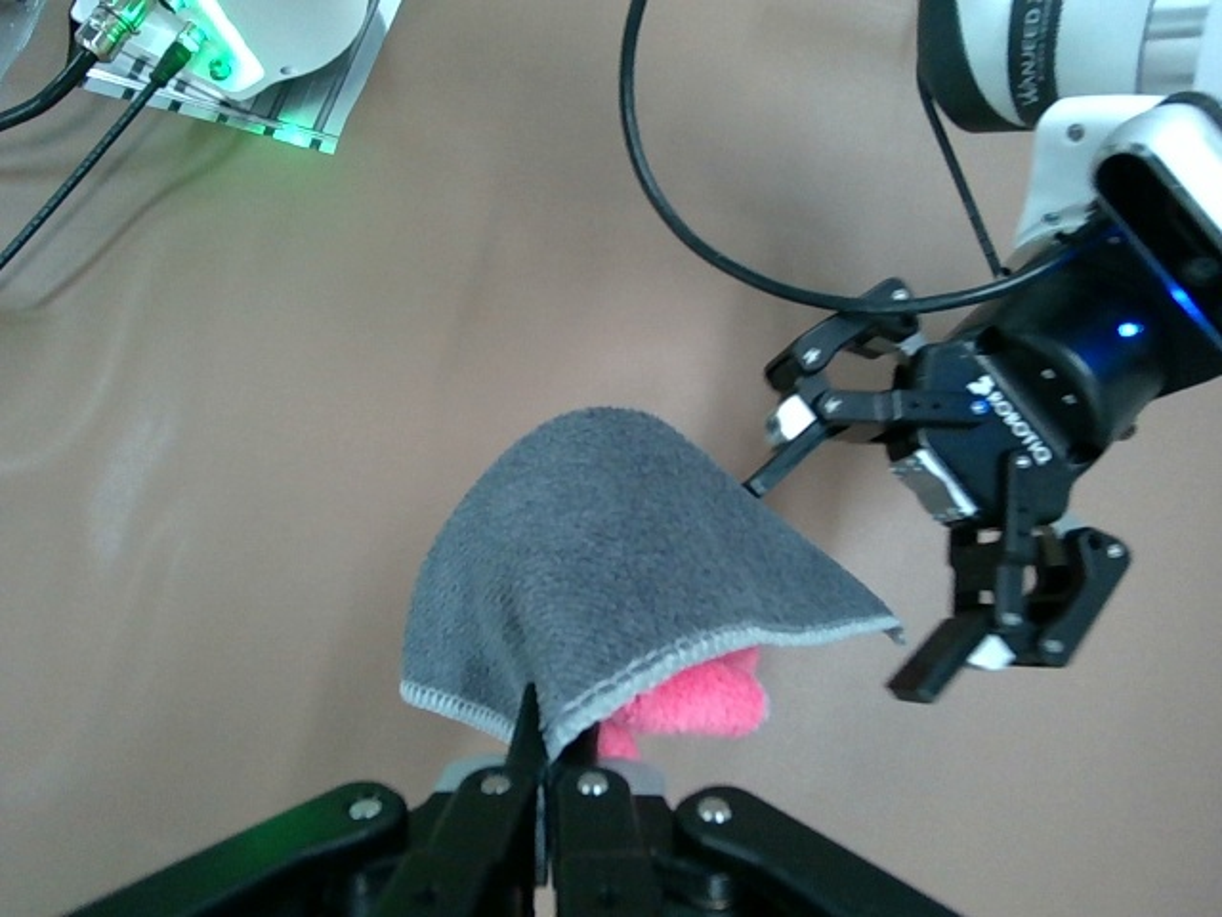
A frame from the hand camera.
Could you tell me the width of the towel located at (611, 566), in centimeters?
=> 8.9 centimeters
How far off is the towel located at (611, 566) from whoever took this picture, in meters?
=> Its depth is about 0.161 meters.
